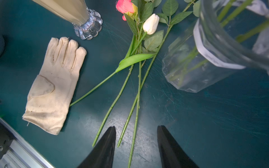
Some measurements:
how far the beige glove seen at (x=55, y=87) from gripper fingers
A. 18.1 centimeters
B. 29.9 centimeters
B.

